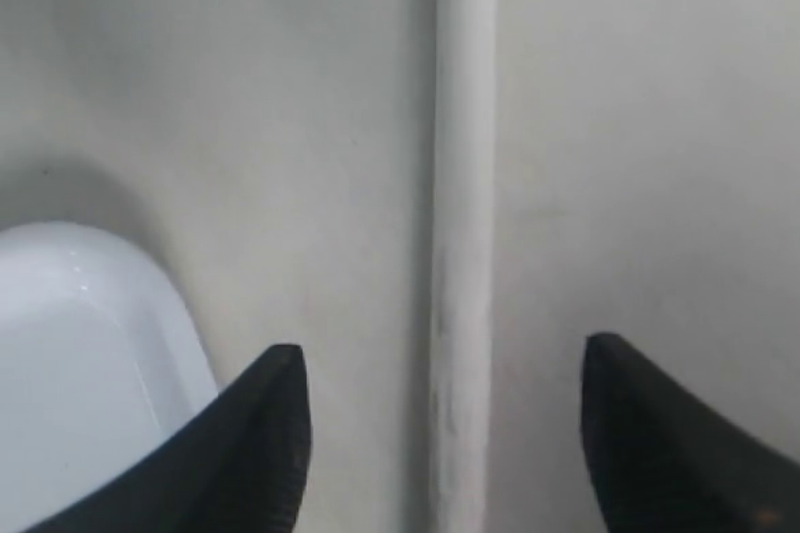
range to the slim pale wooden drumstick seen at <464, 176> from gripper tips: 6.8 cm
